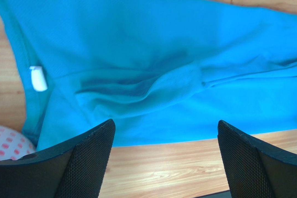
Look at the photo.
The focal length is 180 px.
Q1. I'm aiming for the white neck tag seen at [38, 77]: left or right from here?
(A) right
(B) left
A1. (B) left

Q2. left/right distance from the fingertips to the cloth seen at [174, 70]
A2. 0.4 inches right.

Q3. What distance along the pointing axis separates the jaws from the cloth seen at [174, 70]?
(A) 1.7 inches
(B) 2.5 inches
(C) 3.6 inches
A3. (C) 3.6 inches

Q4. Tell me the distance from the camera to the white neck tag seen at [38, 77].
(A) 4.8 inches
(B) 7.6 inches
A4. (B) 7.6 inches

